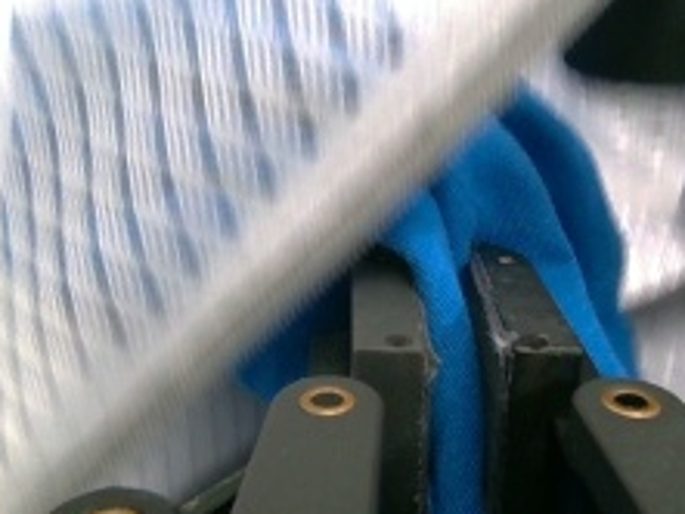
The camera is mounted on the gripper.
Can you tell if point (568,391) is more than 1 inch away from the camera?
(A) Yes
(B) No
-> A
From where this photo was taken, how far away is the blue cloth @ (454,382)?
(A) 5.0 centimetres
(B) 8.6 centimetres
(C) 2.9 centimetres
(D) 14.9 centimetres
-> B
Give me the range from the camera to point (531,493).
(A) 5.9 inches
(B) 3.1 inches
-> B
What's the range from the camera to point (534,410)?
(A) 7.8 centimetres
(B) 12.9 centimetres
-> A
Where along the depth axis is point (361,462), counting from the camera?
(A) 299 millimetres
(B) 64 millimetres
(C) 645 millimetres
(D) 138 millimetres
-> B
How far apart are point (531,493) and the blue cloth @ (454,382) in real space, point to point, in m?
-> 0.016 metres
